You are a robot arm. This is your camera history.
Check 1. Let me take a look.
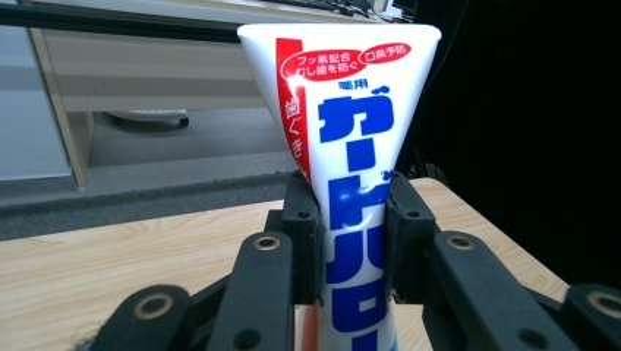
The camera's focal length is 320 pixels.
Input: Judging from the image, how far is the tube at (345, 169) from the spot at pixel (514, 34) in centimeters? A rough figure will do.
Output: 110 cm
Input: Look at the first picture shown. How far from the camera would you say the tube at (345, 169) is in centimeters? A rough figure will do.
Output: 8 cm
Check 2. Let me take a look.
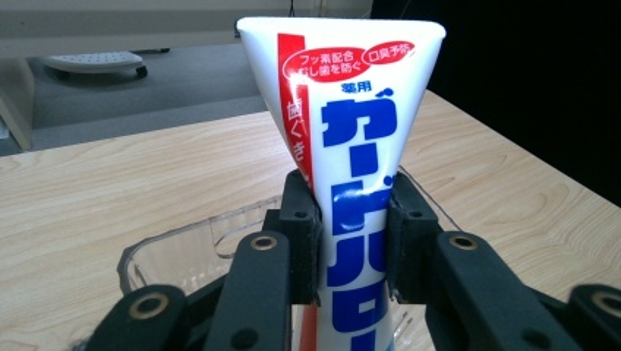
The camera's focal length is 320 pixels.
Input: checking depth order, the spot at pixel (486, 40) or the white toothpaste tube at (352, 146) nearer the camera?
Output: The white toothpaste tube at (352, 146)
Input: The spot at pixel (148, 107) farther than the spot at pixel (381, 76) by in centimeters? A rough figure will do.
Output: 138 cm
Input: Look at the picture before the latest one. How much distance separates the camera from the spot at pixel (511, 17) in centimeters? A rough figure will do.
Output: 91 cm
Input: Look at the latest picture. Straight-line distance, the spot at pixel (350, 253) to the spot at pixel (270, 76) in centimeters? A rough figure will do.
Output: 5 cm
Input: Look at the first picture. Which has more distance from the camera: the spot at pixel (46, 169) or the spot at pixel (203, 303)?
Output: The spot at pixel (46, 169)
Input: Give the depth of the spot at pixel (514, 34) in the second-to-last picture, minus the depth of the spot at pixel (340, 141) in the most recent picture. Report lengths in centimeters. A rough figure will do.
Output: 84 cm
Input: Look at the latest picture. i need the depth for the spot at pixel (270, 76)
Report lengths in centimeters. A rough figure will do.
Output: 8 cm
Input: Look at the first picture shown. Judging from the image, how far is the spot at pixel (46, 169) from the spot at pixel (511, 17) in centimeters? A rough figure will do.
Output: 171 cm
